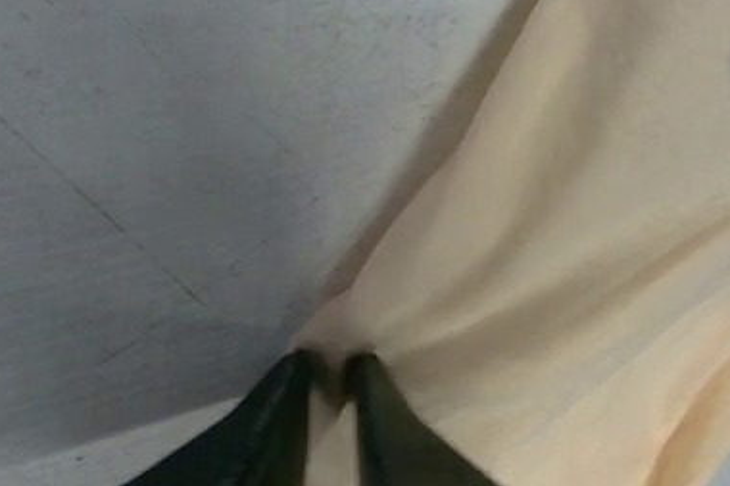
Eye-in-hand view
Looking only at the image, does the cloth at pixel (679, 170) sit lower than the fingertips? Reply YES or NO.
NO.
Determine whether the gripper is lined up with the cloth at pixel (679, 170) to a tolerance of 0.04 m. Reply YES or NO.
NO.
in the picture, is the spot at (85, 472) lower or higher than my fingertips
Lower.
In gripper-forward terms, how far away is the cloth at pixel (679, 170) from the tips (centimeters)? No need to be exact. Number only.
3
